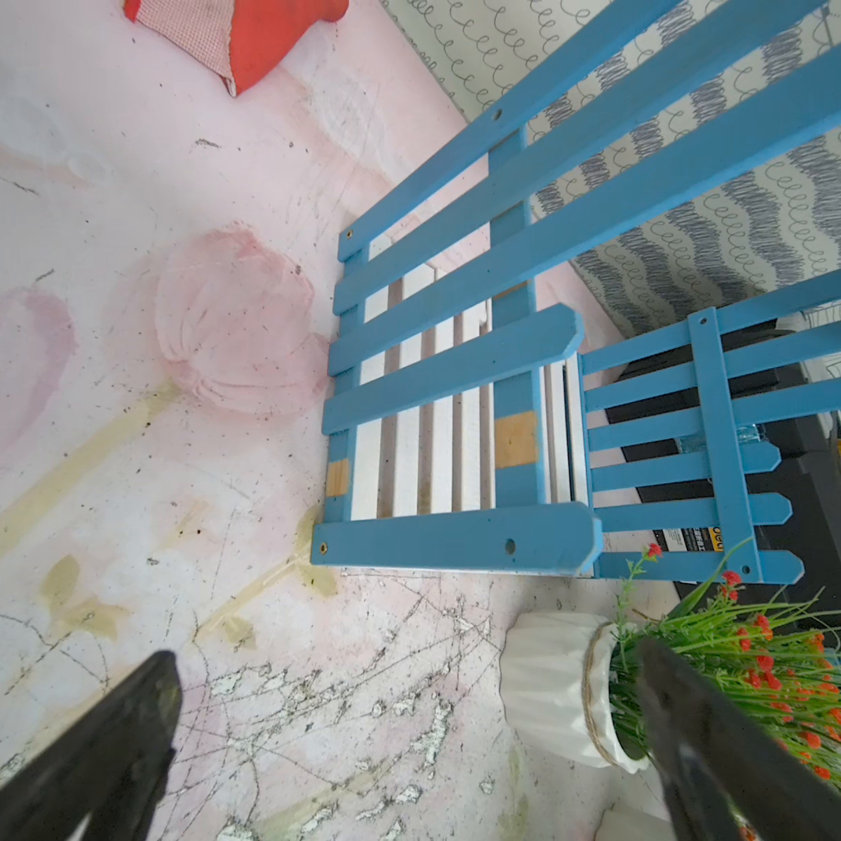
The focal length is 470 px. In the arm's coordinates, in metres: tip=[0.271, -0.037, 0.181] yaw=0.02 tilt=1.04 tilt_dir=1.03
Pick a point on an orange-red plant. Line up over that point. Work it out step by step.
Orange-red plant: at (753, 670)
Going straight down, the gripper lands at: (161, 632)
Gap right in the picture ≈ 0.277 m
Gap up in the picture ≈ -0.024 m
Picture right, in the arm's axes = (cos(yaw), sin(yaw)) = (cos(0.02), sin(0.02)) = (1.000, 0.020)
Picture up, in the arm's axes = (-sin(yaw), cos(yaw)) = (-0.020, 1.000)
Move = gap right × picture right + gap up × picture up = 0.277 × (1.000, 0.020) + (-0.024) × (-0.020, 1.000) = (0.277, -0.018) m
New position = tip + move = (0.271, -0.037) + (0.277, -0.018) = (0.548, -0.055) m
Length of the move = √(0.277² + (-0.018)²) = 0.278 m
Lined up already (within 0.02 m)? 0.278 ≥ 0.02, so no
